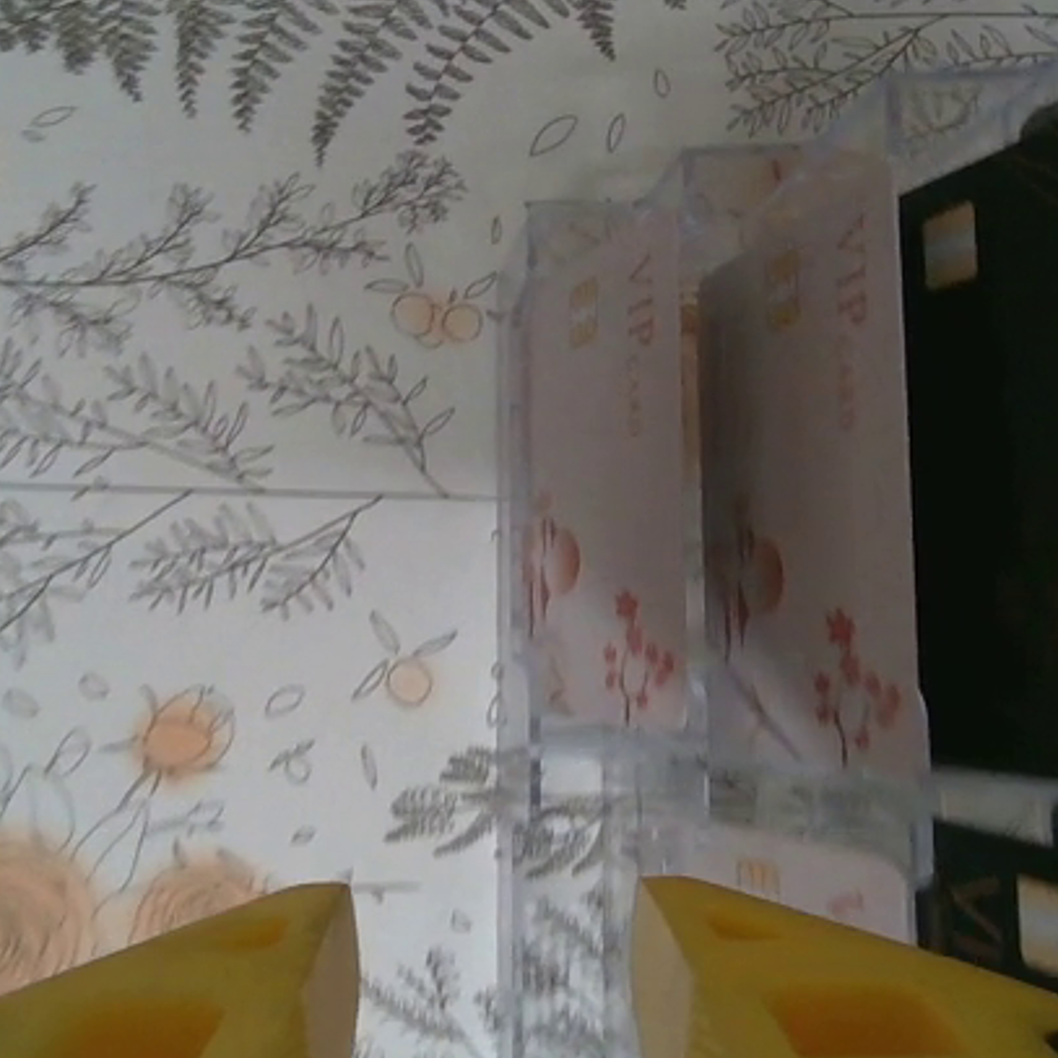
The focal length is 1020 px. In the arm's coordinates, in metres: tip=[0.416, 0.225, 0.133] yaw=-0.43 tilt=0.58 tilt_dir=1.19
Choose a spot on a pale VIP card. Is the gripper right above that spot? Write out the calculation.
Pale VIP card: pixel (606, 370)
Where the gripper would land: (506, 796)
Error right in the image ≈ 0.019 m
Error up in the image ≈ 0.078 m
Image right, in the arm's axes = (cos(yaw), sin(yaw)) = (cos(-0.43), sin(-0.43)) = (0.909, -0.417)
Image up, in the arm's axes = (-sin(yaw), cos(yaw)) = (0.417, 0.909)
Move = error right × image right + error up × image up = 0.019 × (0.909, -0.417) + 0.078 × (0.417, 0.909) = (0.050, 0.063) m
Goal = tip + move = (0.416, 0.225) + (0.050, 0.063) = (0.466, 0.288) m
Distance to move = √(0.050² + 0.063²) = 0.080 m
Lined up (within 0.02 m)? 0.080 ≥ 0.02, so no
